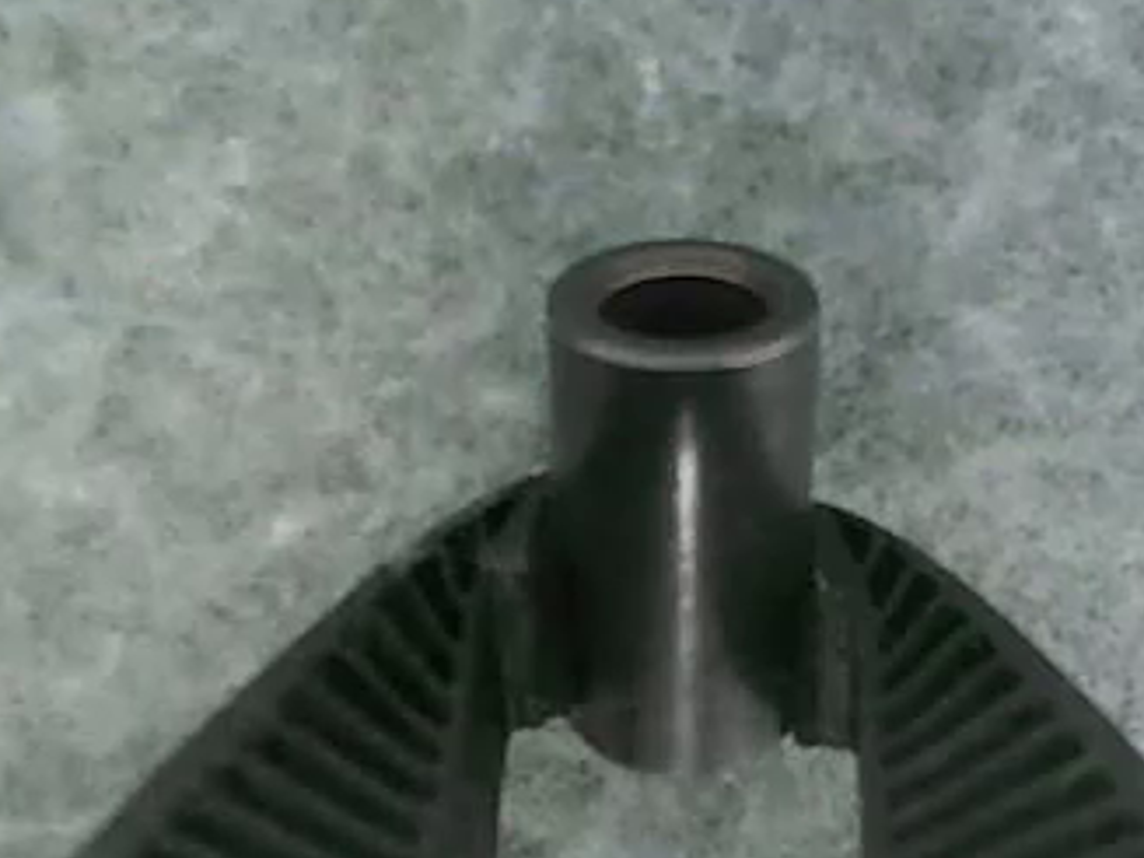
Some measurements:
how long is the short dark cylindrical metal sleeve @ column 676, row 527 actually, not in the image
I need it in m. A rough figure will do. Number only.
0.04
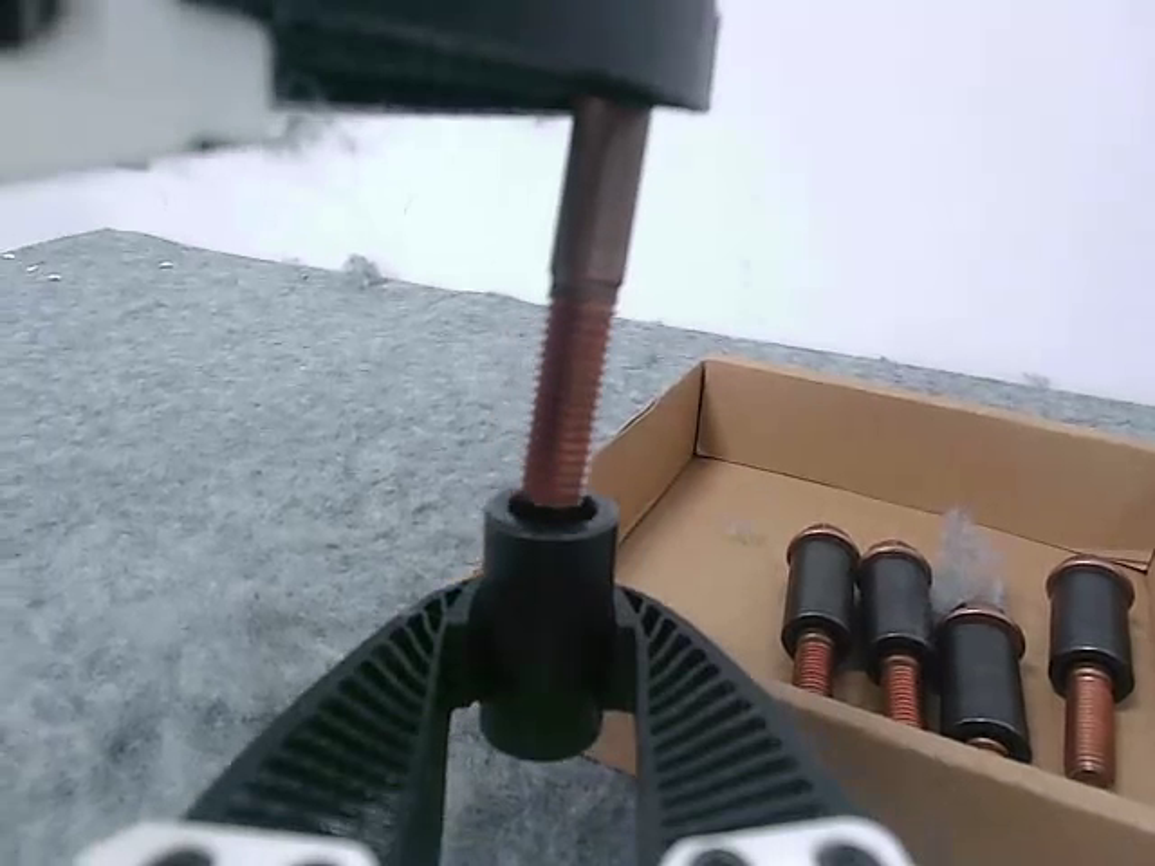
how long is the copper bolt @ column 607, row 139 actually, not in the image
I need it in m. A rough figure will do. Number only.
0.05
